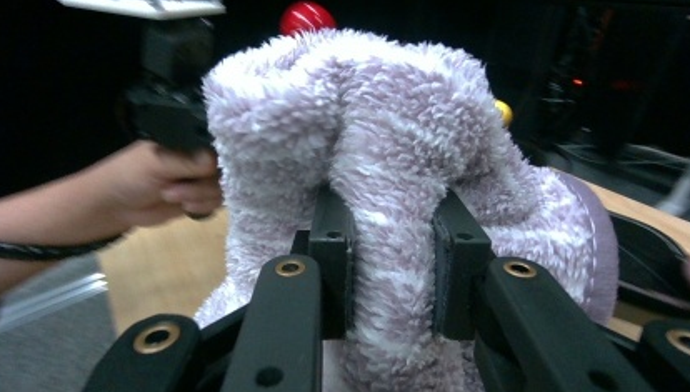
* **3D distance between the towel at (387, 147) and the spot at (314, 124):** 0.7 in
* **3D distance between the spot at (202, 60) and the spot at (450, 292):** 10.1 in
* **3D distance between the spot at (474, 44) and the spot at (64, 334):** 69.5 in
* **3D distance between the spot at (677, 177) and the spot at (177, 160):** 81.8 in
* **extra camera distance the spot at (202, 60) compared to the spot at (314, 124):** 7.0 in
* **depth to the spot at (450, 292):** 3.1 in
